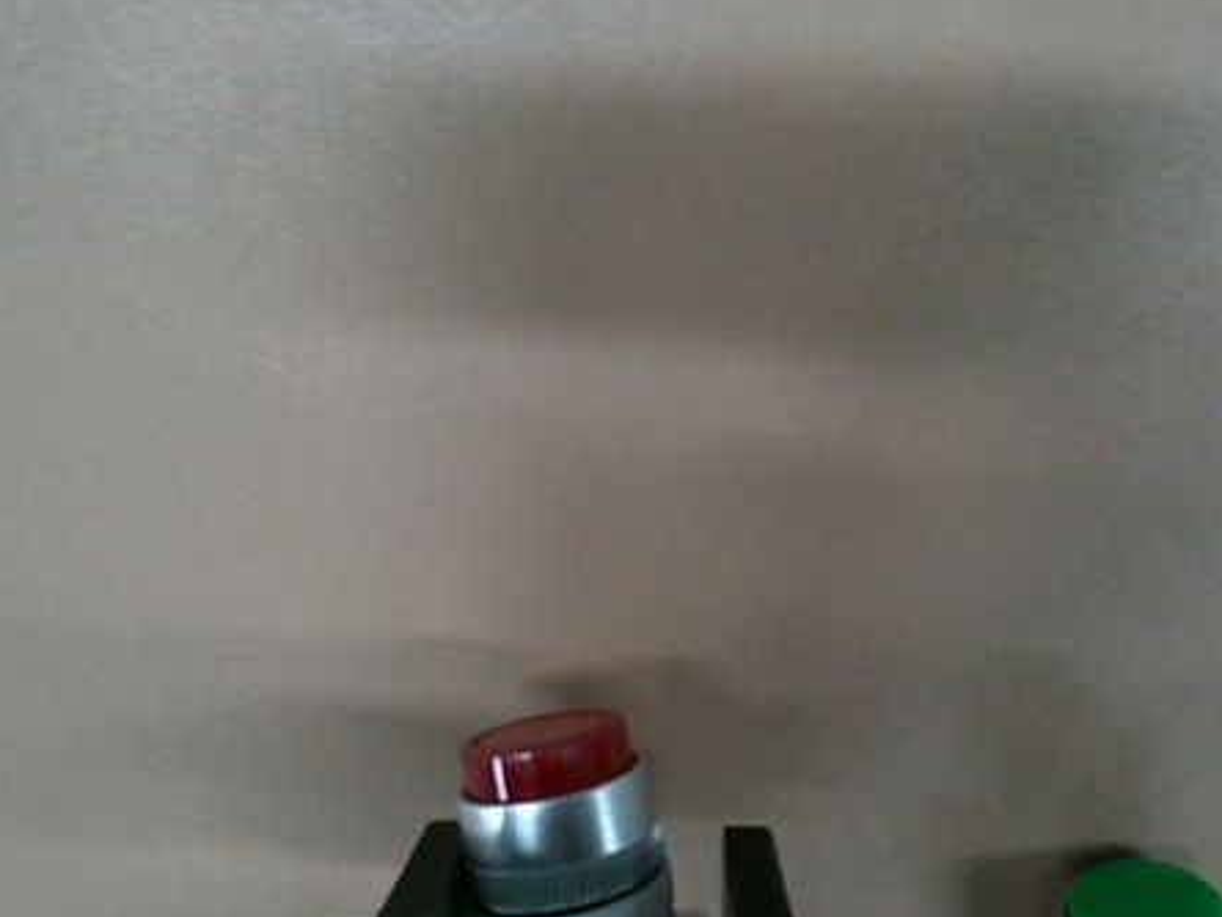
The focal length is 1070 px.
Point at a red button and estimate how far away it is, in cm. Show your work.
Location: (565, 753)
Edges: (464, 772), (629, 739)
Span in pixels = √((629 − 464)² + (772 − 739)²) = 168 px
True span ≈ 2.2 cm
Depth = focal length × true span / span in pixels = 1070 × 2.2 / 168 = 14.0 cm
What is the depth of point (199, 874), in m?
0.181
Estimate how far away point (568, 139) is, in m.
0.144
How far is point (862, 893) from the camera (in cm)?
18.4
